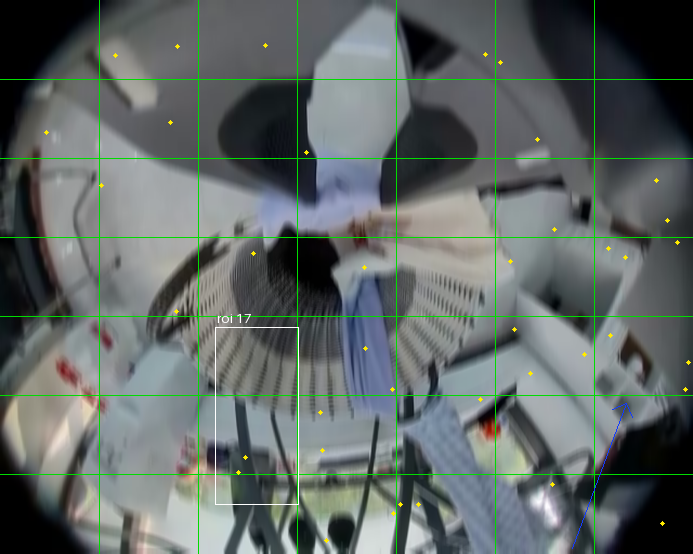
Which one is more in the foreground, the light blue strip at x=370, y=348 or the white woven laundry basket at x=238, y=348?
The white woven laundry basket
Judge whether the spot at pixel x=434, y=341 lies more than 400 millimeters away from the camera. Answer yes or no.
No
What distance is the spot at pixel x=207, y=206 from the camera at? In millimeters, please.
Approx. 430 millimeters
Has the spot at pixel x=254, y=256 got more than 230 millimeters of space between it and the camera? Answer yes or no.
Yes
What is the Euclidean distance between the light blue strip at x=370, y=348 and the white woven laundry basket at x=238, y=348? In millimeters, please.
Approx. 276 millimeters
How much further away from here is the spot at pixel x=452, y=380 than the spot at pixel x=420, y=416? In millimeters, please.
Approx. 590 millimeters
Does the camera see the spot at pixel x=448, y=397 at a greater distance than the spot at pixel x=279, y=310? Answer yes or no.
Yes
